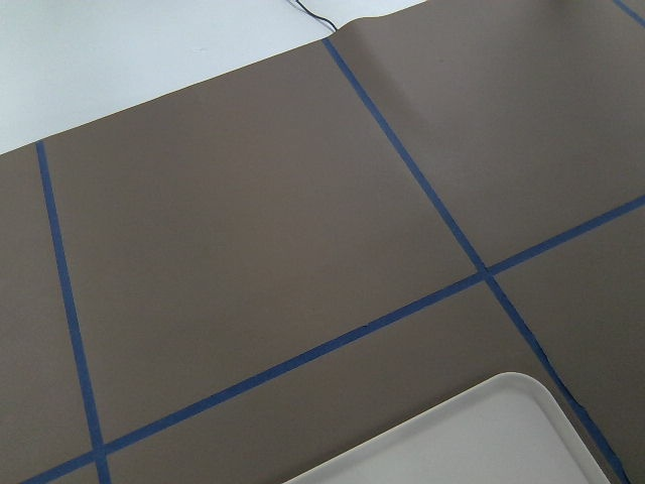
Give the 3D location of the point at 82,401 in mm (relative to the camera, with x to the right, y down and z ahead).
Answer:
(-226, 147, 439)

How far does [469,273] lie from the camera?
476 millimetres

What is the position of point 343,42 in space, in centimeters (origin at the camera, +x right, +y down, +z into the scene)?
(2.7, -27.7, 64.2)

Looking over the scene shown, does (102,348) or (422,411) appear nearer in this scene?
(422,411)

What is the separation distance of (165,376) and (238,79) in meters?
0.390

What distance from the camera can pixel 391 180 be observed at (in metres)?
0.534

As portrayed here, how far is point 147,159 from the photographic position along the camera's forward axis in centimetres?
56.9

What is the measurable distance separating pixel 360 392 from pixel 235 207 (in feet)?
0.802

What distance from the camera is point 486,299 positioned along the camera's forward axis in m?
0.462

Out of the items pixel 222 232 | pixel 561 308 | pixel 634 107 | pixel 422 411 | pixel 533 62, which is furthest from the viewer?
pixel 533 62

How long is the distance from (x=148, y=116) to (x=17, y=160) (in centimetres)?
16.9

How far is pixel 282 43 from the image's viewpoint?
2.645 ft

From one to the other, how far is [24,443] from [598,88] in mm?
736

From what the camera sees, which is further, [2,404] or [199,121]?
[199,121]

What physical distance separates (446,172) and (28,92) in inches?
27.84

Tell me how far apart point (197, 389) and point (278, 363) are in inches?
3.12

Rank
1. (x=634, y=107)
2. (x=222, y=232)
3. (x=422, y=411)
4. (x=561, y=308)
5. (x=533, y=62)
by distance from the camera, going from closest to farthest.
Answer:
(x=422, y=411), (x=561, y=308), (x=222, y=232), (x=634, y=107), (x=533, y=62)

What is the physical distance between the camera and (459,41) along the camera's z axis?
0.631 metres

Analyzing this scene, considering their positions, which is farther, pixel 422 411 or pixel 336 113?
pixel 336 113

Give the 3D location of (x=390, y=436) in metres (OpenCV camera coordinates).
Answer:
(0.058, 0.166, 0.406)

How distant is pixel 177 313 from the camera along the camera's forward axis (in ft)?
1.559

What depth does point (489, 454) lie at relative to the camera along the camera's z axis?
395mm

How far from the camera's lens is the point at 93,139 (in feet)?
1.937
